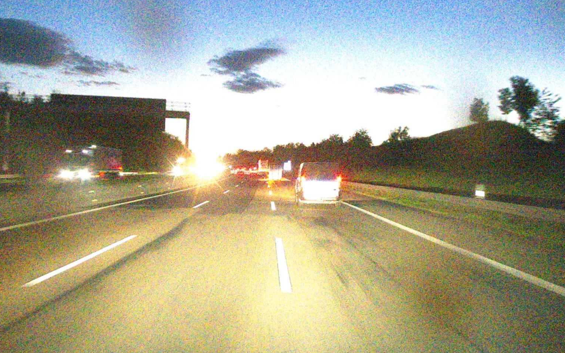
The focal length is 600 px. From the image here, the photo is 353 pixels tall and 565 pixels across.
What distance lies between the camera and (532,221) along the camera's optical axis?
771 inches

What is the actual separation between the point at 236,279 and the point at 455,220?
44.6ft

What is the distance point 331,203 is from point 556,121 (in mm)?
50778

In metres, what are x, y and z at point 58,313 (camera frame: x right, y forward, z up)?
(-2.42, 6.49, -1.41)

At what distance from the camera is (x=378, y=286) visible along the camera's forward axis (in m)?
8.37

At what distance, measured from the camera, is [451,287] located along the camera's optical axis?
8312 millimetres

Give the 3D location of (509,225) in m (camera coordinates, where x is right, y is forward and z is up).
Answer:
(7.05, 18.67, -1.45)

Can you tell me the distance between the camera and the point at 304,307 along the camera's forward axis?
704 centimetres

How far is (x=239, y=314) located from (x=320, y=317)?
916 millimetres

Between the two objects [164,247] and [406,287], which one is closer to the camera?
[406,287]

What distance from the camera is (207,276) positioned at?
8999 millimetres

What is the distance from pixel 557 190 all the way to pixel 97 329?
21995mm

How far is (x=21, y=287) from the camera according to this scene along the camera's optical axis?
7.85m

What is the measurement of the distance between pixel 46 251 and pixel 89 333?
20.3ft

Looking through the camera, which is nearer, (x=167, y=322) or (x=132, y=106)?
(x=167, y=322)

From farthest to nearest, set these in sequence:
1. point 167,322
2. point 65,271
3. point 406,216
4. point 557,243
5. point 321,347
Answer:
point 406,216 > point 557,243 > point 65,271 > point 167,322 > point 321,347

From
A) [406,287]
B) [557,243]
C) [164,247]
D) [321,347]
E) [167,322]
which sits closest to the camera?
[321,347]

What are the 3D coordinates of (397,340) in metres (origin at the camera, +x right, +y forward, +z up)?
(1.10, 5.73, -1.49)

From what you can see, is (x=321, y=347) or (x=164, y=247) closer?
(x=321, y=347)

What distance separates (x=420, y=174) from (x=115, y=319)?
44823 mm

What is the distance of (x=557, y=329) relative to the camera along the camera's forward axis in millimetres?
6078

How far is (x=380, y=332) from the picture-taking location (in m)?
5.97

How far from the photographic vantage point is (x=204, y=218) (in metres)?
19.7
